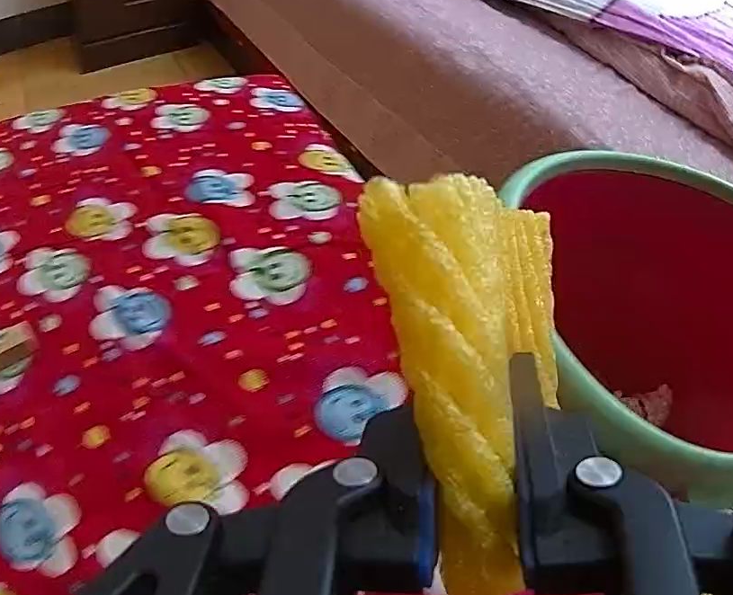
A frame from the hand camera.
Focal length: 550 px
I need to know which is nearer the camera, the spot at pixel (x=579, y=196) or the spot at pixel (x=725, y=76).
The spot at pixel (x=579, y=196) is closer to the camera.
How far from the camera would you say the spot at pixel (x=103, y=375) is?
Approximately 224 mm.
Can you tell if the spot at pixel (x=315, y=511) is more than 30 mm away from the camera?
Yep.
quick q: the spot at pixel (x=468, y=284) under 200 mm from the cam?
Yep.
Is the separation between the spot at pixel (x=240, y=102) and the camera under 160 mm?
Nope.
What depth would a depth sensor at the camera report for the spot at pixel (x=380, y=395)?
Roughly 230 mm.
Straight-line distance, the spot at pixel (x=240, y=102) to the spot at pixel (x=380, y=395)?
My estimate is 249 mm.
